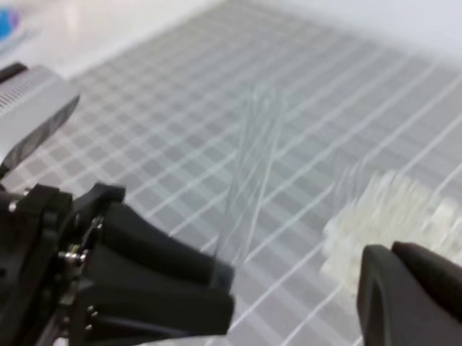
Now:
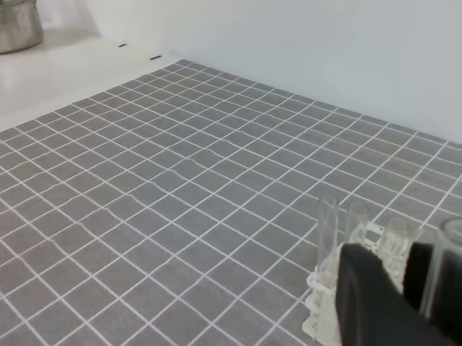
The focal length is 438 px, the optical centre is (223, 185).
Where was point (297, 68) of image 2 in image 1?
[346, 5]
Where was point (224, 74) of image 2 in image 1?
[273, 12]
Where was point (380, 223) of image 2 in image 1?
[408, 169]
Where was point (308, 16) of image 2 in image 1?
out of view
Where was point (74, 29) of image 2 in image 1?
out of view
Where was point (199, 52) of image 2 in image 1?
out of view
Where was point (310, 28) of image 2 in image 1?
out of view
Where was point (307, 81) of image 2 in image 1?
[355, 19]
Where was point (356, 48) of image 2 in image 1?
out of view
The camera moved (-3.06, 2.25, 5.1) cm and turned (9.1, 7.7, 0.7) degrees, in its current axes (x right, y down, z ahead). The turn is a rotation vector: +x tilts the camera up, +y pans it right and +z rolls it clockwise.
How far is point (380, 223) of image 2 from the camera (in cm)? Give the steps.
In image 1: (408, 169)
Lens distortion: small
Corrected for the turn = (408, 169) rotated by (-9.1, -7.7, -0.7) degrees = (343, 236)
Disparity in x = 343 - 380 = -37 px
Pixels from centre = 343 - 223 = 120 px
Depth = (focal length * move right - pixels from centre * move ahead) / disparity = (438 * (-3.06) - 120 * 5.1) / (-37) = (-1340.28 - 612) / (-37) = -1952.28 / (-37) = 52.8 cm
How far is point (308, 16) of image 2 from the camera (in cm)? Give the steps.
In image 1: out of view, so can't triangulate
Depth by eye ~ 74.8 cm
